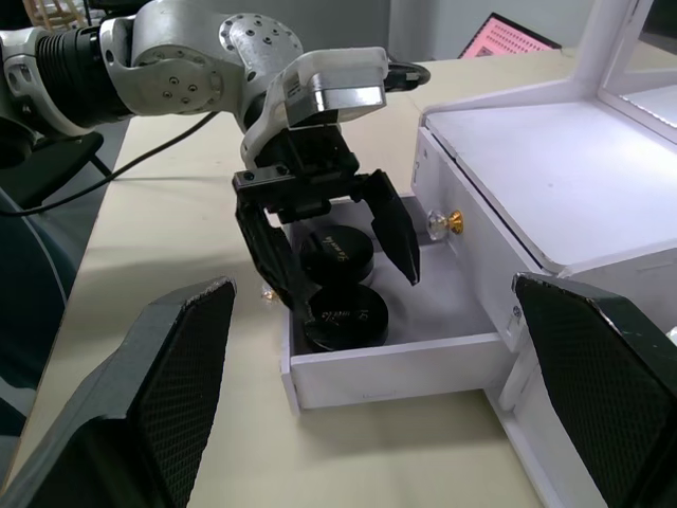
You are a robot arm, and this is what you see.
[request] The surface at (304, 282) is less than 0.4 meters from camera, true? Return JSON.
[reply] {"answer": true}
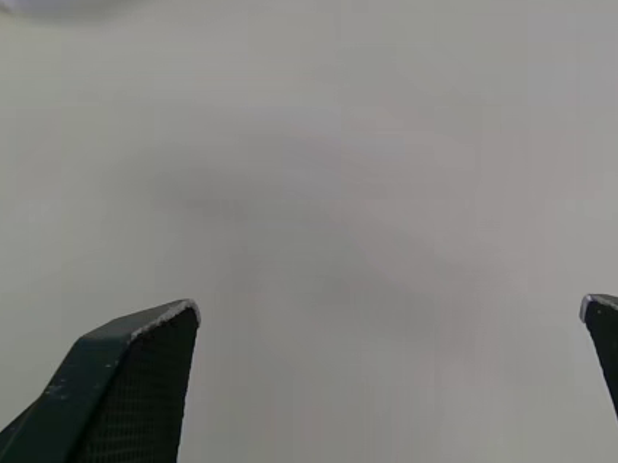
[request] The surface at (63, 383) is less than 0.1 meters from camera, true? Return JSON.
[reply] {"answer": true}
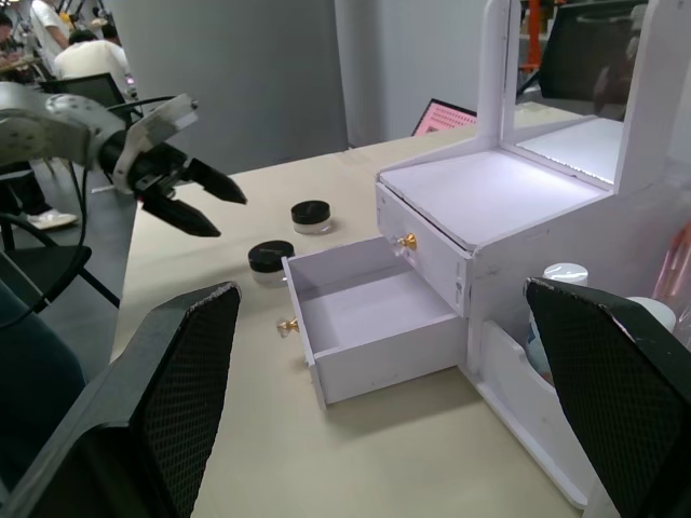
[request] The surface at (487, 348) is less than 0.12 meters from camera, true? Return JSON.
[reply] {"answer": false}
